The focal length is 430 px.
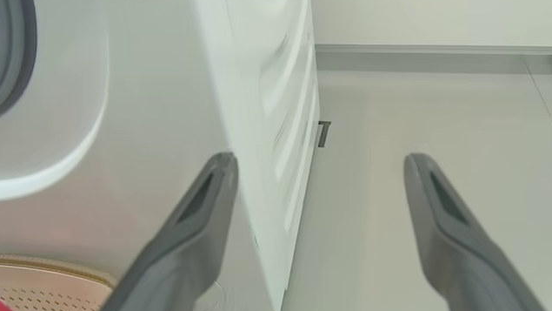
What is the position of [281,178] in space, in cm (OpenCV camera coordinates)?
(0.3, 2.6, 50.5)

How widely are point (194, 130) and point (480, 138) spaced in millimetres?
606

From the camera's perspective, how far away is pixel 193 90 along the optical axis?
0.309 metres

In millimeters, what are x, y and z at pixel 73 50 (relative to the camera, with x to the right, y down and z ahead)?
(-151, -78, 324)

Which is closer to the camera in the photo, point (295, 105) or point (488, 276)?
point (488, 276)

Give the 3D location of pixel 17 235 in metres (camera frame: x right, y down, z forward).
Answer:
(-0.276, 0.085, 0.463)

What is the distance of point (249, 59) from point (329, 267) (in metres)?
0.329

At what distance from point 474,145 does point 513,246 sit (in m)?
0.228

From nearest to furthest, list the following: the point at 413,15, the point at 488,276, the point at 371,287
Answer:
the point at 488,276 → the point at 371,287 → the point at 413,15

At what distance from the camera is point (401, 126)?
0.815 m

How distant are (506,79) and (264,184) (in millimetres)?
716

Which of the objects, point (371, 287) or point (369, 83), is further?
point (369, 83)

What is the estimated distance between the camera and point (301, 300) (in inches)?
21.69

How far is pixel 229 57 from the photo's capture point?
1.083ft

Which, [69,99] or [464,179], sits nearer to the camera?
[69,99]

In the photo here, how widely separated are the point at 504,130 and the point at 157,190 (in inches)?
25.67

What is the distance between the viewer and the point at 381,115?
85.4 centimetres

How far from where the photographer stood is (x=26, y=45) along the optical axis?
1.081 feet

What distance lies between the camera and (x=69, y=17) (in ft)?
1.012

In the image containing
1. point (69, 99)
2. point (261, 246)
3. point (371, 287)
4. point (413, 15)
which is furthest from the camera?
point (413, 15)

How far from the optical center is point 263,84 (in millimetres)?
432

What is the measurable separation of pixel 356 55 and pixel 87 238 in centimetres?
81.8

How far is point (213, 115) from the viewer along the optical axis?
0.320m
